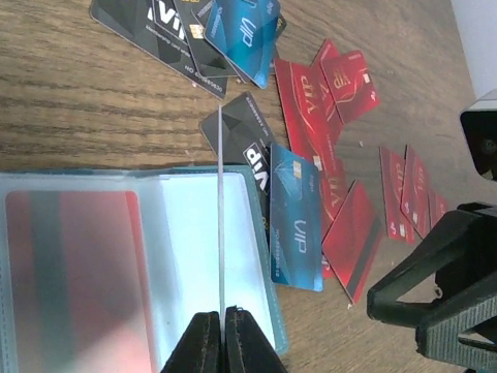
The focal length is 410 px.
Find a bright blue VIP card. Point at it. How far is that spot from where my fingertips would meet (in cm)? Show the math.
Where the fingertips would meet: pixel (222, 334), depth ≈ 9.5 cm
Bright blue VIP card: pixel (294, 220), depth ≈ 25.5 cm
Forward = object depth - fingertip depth = 25.5 - 9.5 = 16.0 cm
Right of the fingertips ≈ 4.6 cm
Down from the fingertips ≈ -1.4 cm
Total distance = sqrt(forward^2 + right^2 + down^2) = sqrt(16.0^2 + 4.6^2 + (-1.4)^2) = 16.7 cm
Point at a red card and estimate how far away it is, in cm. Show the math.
Position in the image: (345, 70)
Edge pixels: (340, 56), (361, 114)
Apparent span = sqrt((361 - 340)^2 + (114 - 56)^2) = 62 px
True span ≈ 5.4 cm
Depth = focal length * true span / apparent span = 410 * 5.4 / 62 = 35.7 cm
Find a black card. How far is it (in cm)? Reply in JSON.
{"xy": [131, 3], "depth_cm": 20.2}
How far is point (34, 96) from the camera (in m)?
0.159
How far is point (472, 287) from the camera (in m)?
0.166
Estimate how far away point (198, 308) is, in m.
0.177
